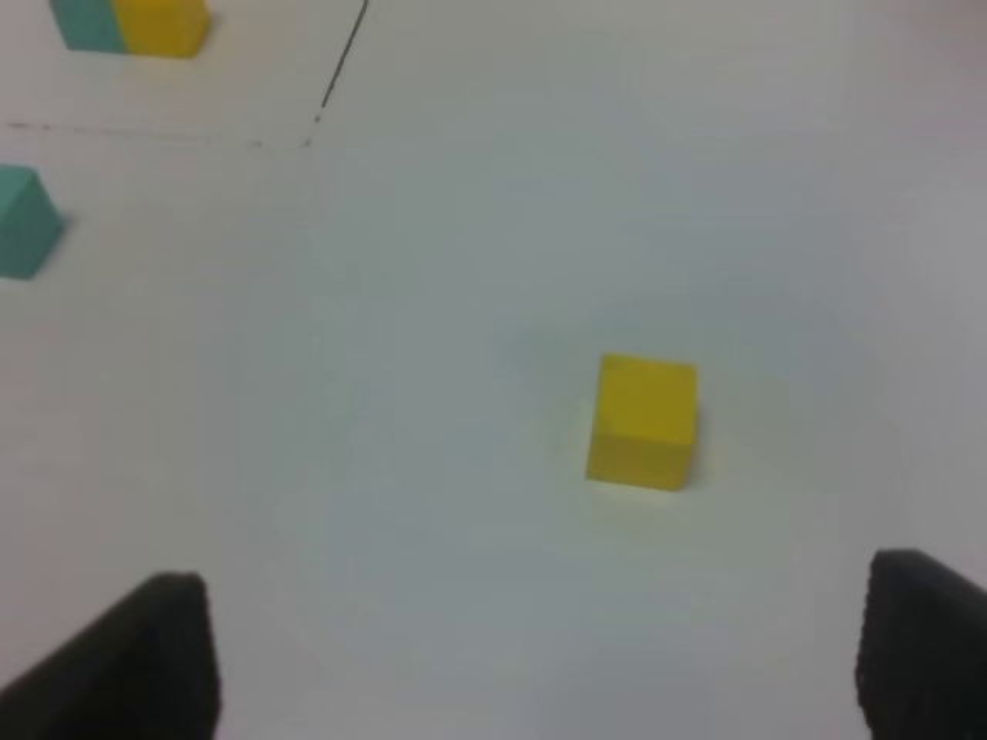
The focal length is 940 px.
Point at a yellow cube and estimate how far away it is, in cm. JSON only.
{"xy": [642, 443], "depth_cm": 37.8}
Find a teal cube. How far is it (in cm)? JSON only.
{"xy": [28, 219], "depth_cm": 45.7}
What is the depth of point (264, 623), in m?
0.358
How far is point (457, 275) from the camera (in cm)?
47.5
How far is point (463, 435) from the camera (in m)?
0.414
